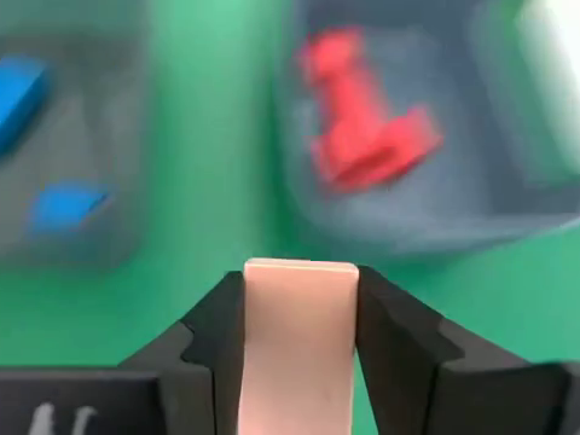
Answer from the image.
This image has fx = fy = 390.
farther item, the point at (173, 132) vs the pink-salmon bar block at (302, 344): point at (173, 132)
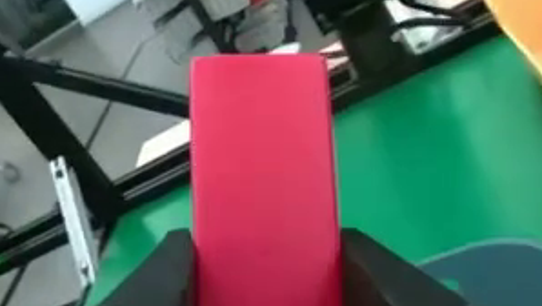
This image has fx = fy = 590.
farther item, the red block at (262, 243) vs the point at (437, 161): point at (437, 161)
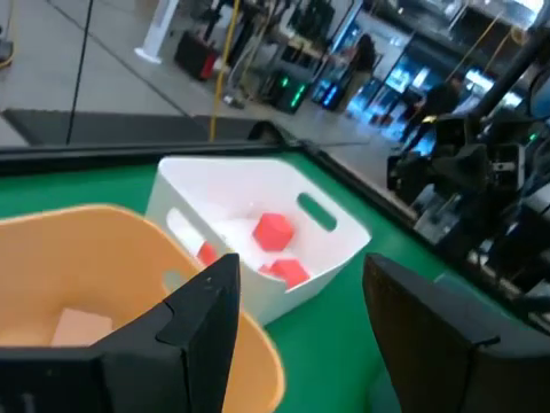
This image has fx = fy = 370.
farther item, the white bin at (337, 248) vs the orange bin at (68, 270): white bin
